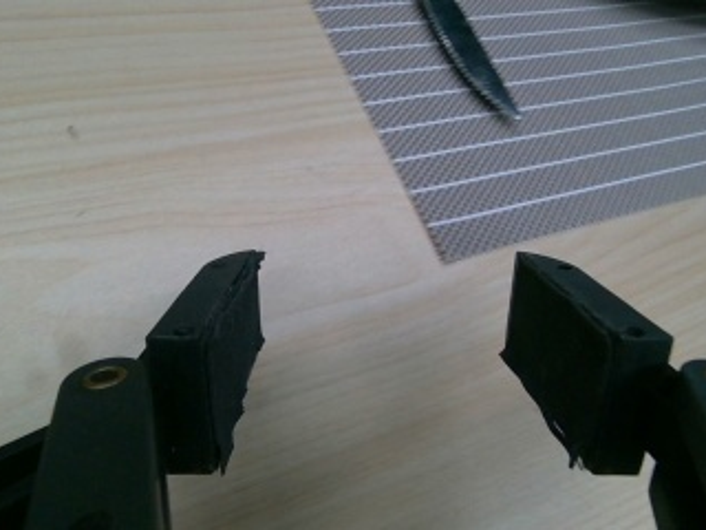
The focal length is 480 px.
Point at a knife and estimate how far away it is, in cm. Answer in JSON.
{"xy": [471, 56], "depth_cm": 17.9}
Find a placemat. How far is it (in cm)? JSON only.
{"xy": [585, 142], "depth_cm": 17.1}
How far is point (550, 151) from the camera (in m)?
0.166
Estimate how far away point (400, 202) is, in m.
0.146
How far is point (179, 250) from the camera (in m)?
0.127
